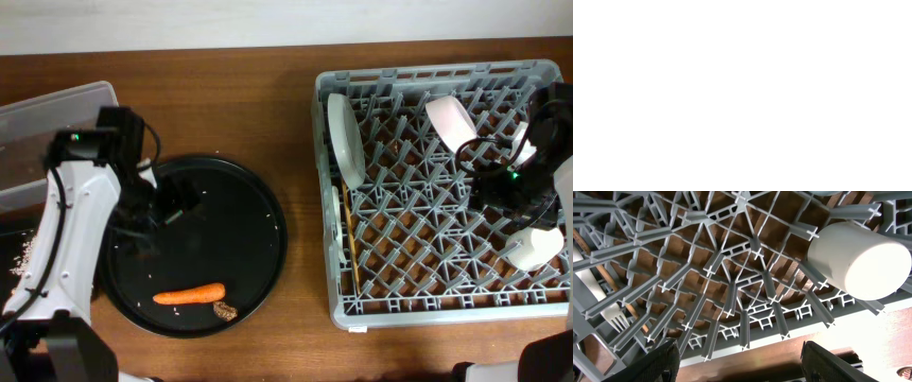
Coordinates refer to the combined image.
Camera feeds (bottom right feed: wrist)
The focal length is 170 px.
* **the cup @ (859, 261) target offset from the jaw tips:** right by 10cm, up by 3cm and forward by 8cm
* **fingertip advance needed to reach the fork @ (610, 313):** 16cm
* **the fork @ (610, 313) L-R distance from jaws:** left by 21cm
